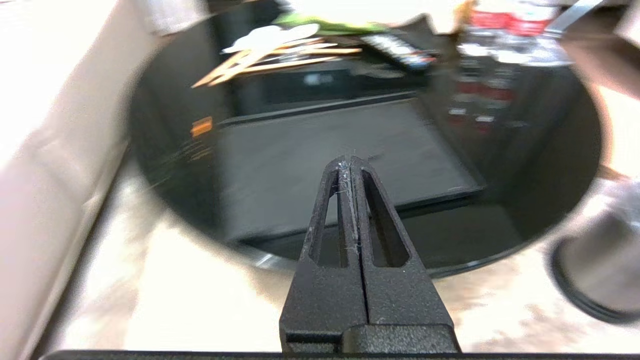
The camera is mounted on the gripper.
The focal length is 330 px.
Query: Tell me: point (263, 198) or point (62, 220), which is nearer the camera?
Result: point (263, 198)
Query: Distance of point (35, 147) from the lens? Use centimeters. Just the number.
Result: 64.6
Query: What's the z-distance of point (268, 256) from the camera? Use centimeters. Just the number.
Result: 39.6
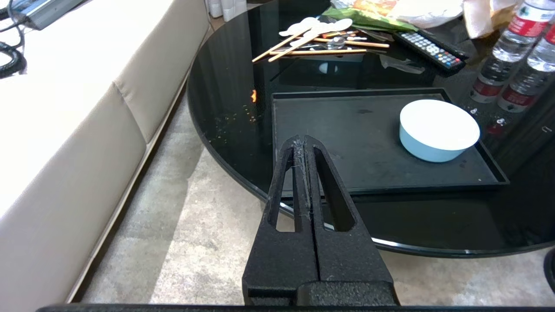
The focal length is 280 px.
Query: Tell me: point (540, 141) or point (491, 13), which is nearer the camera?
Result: point (540, 141)
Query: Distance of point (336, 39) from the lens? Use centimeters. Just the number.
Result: 71.3
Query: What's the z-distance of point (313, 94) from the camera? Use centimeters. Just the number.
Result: 57.0
